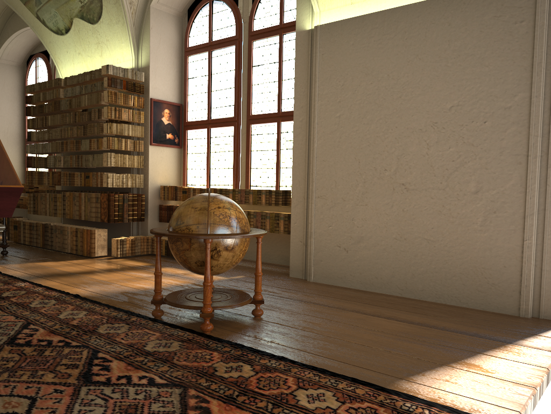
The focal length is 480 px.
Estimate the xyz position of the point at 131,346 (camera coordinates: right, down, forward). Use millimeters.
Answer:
(-1278, 1155, 4237)

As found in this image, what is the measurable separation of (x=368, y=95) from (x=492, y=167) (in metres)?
2.02

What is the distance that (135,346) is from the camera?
4236mm

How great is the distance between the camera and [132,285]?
699cm

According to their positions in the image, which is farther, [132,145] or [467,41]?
[132,145]

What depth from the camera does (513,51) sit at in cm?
567

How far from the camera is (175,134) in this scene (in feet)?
35.3

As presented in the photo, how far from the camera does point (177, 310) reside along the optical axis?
5.63 m

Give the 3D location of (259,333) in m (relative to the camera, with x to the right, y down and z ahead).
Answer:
(-0.16, 1.17, 4.78)

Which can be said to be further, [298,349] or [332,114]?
[332,114]

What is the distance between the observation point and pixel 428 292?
6.40m

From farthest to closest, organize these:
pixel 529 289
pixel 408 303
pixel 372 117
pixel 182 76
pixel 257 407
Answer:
pixel 182 76 → pixel 372 117 → pixel 408 303 → pixel 529 289 → pixel 257 407

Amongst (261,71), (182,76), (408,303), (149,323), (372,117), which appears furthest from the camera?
(182,76)

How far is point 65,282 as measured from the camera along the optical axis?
7046mm

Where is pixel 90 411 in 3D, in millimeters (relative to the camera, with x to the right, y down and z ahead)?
(-1171, 1227, 3015)

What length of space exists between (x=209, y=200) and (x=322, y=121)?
3105 mm

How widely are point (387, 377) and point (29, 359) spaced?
2883mm

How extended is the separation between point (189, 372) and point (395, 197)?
4.06m

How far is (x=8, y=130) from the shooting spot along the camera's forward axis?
1537 cm

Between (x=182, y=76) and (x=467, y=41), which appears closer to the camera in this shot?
(x=467, y=41)

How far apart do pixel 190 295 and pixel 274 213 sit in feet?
11.0

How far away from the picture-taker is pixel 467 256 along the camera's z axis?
239 inches

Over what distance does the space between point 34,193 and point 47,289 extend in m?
6.01
